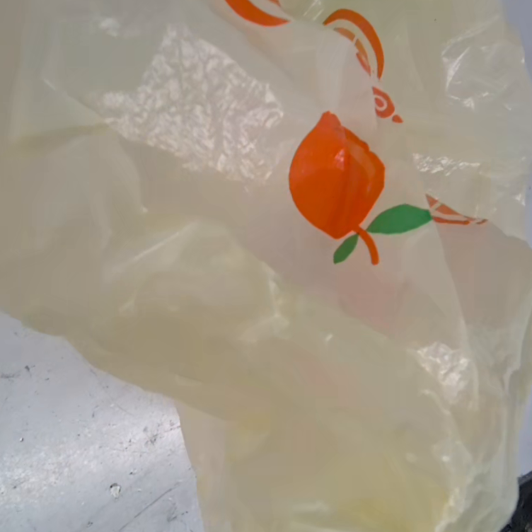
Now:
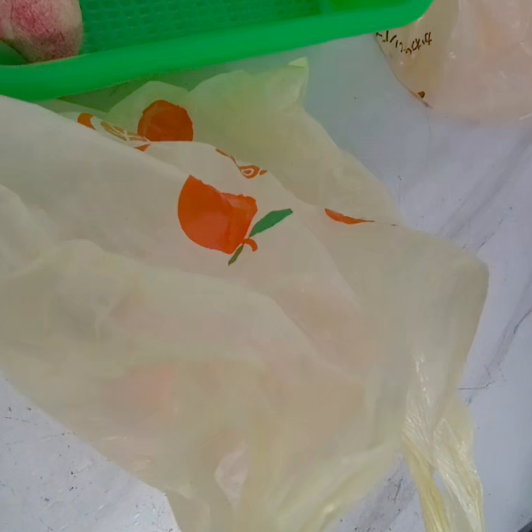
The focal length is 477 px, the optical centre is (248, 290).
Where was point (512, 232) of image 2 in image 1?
out of view
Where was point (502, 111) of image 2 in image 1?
out of view
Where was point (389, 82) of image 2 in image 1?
out of view
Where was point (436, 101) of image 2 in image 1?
out of view
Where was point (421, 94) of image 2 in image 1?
out of view
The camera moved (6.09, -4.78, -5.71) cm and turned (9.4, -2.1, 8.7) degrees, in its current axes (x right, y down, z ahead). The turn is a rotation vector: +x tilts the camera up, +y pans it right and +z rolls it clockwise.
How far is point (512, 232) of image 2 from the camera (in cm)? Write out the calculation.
Match in image 1: out of view, so can't triangulate
Estimated depth: about 52.0 cm
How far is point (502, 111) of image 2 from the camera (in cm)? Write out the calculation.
Match in image 1: out of view, so can't triangulate
Estimated depth: about 49.5 cm
